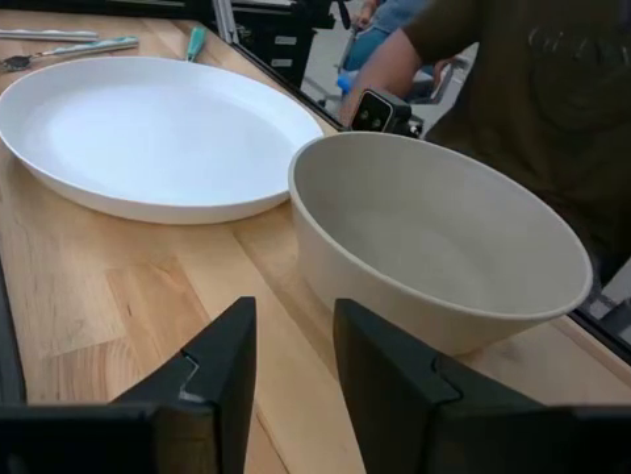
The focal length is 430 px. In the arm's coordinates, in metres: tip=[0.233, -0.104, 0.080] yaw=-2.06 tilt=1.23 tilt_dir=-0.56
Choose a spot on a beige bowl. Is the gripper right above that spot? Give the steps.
Beige bowl: at (431, 250)
Going straight down, the gripper lands: below the image
Gap right in the image ≈ 0.138 m
Gap up in the image ≈ 0.163 m
Image right, in the arm's axes = (cos(yaw), sin(yaw)) = (cos(-2.06), sin(-2.06)) = (-0.470, -0.883)
Image up, in the arm's axes = (-sin(yaw), cos(yaw)) = (0.883, -0.470)
Move = gap right * image right + gap up * image up = 0.138 * (-0.470, -0.883) + 0.163 * (0.883, -0.470) = (0.079, -0.198) m
New position = tip + move = (0.233, -0.104) + (0.079, -0.198) = (0.312, -0.302) m
Distance to move = sqrt(0.079^2 + (-0.198)^2) = 0.213 m
Lined up (within 0.02 m)? 0.213 >= 0.02, so no
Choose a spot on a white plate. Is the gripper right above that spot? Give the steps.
White plate: at (155, 138)
Going straight down, the gripper lands: below the image
Gap right in the image ≈ -0.081 m
Gap up in the image ≈ 0.274 m
Image right, in the arm's axes = (cos(yaw), sin(yaw)) = (cos(-2.06), sin(-2.06)) = (-0.470, -0.883)
Image up, in the arm's axes = (-sin(yaw), cos(yaw)) = (0.883, -0.470)
Move = gap right * image right + gap up * image up = -0.081 * (-0.470, -0.883) + 0.274 * (0.883, -0.470) = (0.280, -0.057) m
New position = tip + move = (0.233, -0.104) + (0.280, -0.057) = (0.513, -0.161) m
Distance to move = sqrt(0.280^2 + (-0.057)^2) = 0.286 m
Lined up (within 0.02 m)? 0.286 >= 0.02, so no
